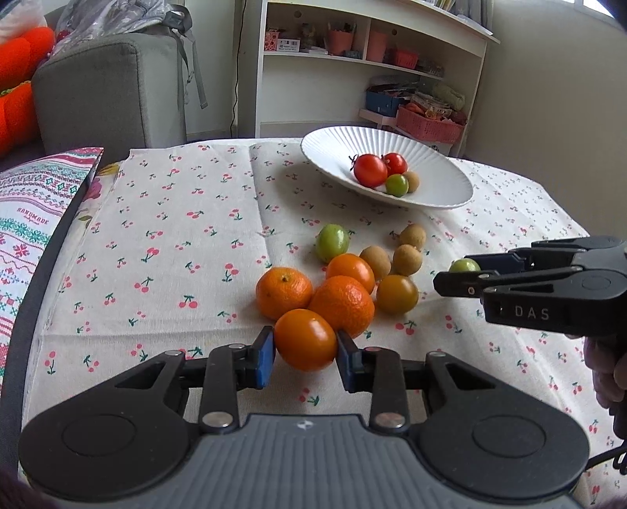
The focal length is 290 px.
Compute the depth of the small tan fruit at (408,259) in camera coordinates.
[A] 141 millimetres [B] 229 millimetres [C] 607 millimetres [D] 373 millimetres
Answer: [B] 229 millimetres
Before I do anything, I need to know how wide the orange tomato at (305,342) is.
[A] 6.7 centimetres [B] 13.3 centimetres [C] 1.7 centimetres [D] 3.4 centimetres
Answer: [D] 3.4 centimetres
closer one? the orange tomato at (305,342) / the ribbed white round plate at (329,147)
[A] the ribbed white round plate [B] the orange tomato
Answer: [B] the orange tomato
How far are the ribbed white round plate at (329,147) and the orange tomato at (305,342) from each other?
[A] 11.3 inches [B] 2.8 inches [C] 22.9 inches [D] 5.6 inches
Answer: [A] 11.3 inches
